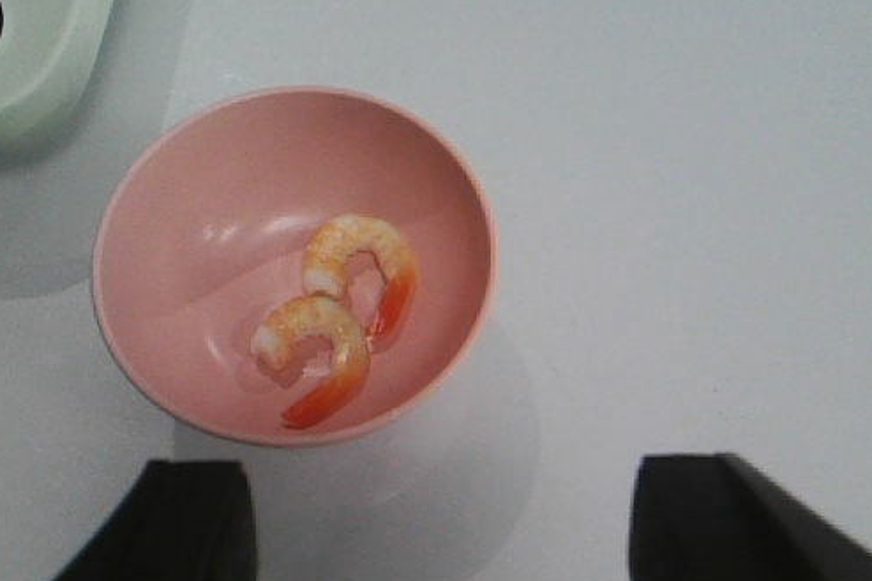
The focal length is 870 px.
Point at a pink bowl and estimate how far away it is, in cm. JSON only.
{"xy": [210, 219], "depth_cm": 33.1}
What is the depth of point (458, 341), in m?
0.287
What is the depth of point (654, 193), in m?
0.373
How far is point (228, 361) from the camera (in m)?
0.326
